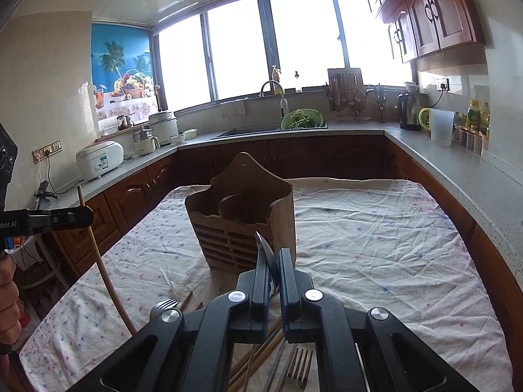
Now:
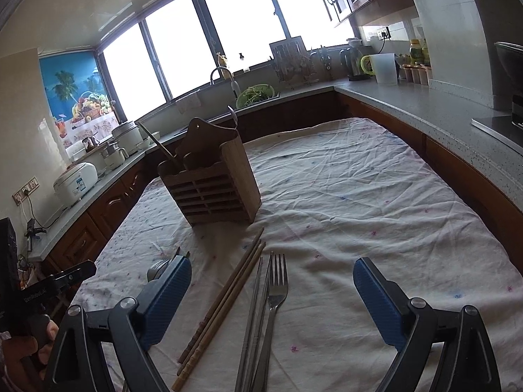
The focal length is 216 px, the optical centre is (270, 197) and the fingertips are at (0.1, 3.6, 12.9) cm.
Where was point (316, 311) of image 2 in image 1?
out of view
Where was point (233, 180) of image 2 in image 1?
[274, 247]
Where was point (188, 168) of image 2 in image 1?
[223, 216]
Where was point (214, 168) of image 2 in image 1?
[255, 228]
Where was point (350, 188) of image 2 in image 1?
[394, 277]
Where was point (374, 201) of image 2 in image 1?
[416, 300]
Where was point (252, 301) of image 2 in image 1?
[265, 389]
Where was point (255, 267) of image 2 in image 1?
[275, 351]
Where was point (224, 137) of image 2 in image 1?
[272, 187]
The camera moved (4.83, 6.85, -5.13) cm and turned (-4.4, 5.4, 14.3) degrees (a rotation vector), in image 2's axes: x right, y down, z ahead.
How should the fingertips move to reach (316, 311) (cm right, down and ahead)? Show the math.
Same point in image 1: out of view, so can't triangulate
Depth by eye ≈ 19.6 cm
Right of the camera ≈ 4.6 cm
Down from the camera ≈ 11.6 cm
Offset = (right, down, depth) − fingertips = (4.6, 11.6, 19.6) − (0.1, 3.6, 12.9) = (4.5, 8.0, 6.7) cm
Between the fingers? no
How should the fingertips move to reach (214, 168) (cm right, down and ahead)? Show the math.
Same point in image 1: (255, 228)
Lens distortion: small
Corrected for the turn = (255, 228) rotated by (4.4, -5.4, -14.3) degrees = (241, 217)
Parallax in y = 217 − 168 = 49 px
Pixels from centre = 217 − 197 = 20 px
Depth = (focal length × move down − pixels from centre × move ahead) ÷ parallax = (216 × 6.85 − 20 × (-5.13)) ÷ 49 = (1479.6 − (-102.6)) ÷ 49 = 1582.2 ÷ 49 = 32.3 cm
Right of the camera ≈ -8.6 cm
Down from the camera ≈ -4.5 cm
Offset = (right, down, depth) − fingertips = (-8.6, -4.5, 32.3) − (0.1, 3.6, 12.9) = (-8.7, -8.1, 19.4) cm
Between the fingers? no
